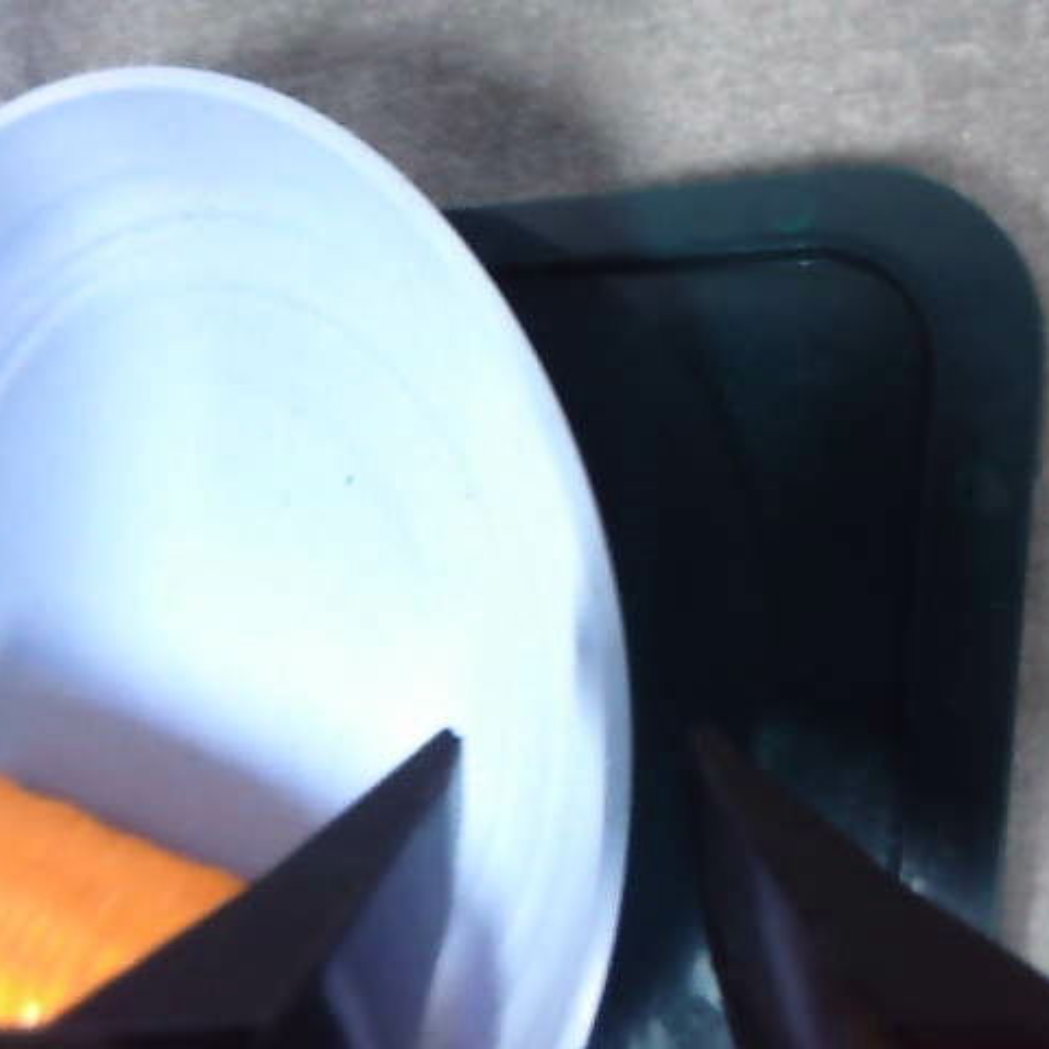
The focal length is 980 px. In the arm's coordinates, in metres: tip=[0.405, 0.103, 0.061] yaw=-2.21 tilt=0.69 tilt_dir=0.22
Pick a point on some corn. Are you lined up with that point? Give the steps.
Corn: at (1, 905)
Spot straight below the gripper: (591, 754)
Error right in the picture ≈ -0.098 m
Error up in the picture ≈ -0.031 m
Picture right, in the arm's axes = (cos(yaw), sin(yaw)) = (cos(-2.21), sin(-2.21)) = (-0.597, -0.803)
Picture up, in the arm's axes = (-sin(yaw), cos(yaw)) = (0.803, -0.597)
Move = error right × picture right + error up × picture up = -0.098 × (-0.597, -0.803) + (-0.031) × (0.803, -0.597) = (0.034, 0.097) m
New position = tip + move = (0.405, 0.103) + (0.034, 0.097) = (0.439, 0.200) m
Length of the move = √(0.034² + 0.097²) = 0.103 m
Lined up (within 0.02 m)? 0.103 ≥ 0.02, so no
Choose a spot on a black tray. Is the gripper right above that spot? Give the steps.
Black tray: at (794, 361)
Spot straight below the gripper: (591, 754)
Error right in the picture ≈ 0.021 m
Error up in the picture ≈ 0.052 m
Picture right, in the arm's axes = (cos(yaw), sin(yaw)) = (cos(-2.21), sin(-2.21)) = (-0.597, -0.803)
Picture up, in the arm's axes = (-sin(yaw), cos(yaw)) = (0.803, -0.597)
Move = error right × picture right + error up × picture up = 0.021 × (-0.597, -0.803) + 0.052 × (0.803, -0.597) = (0.029, -0.048) m
New position = tip + move = (0.405, 0.103) + (0.029, -0.048) = (0.434, 0.055) m
Length of the move = √(0.029² + (-0.048)²) = 0.056 m
Lined up (within 0.02 m)? 0.056 ≥ 0.02, so no
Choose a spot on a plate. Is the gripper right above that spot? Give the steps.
Plate: at (230, 514)
Spot straight below the gripper: (591, 754)
Error right in the picture ≈ -0.082 m
Error up in the picture ≈ 0.034 m
Picture right, in the arm's axes = (cos(yaw), sin(yaw)) = (cos(-2.21), sin(-2.21)) = (-0.597, -0.803)
Picture up, in the arm's axes = (-sin(yaw), cos(yaw)) = (0.803, -0.597)
Move = error right × picture right + error up × picture up = -0.082 × (-0.597, -0.803) + 0.034 × (0.803, -0.597) = (0.076, 0.046) m
New position = tip + move = (0.405, 0.103) + (0.076, 0.046) = (0.481, 0.149) m
Length of the move = √(0.076² + 0.046²) = 0.089 m
Lined up (within 0.02 m)? 0.089 ≥ 0.02, so no
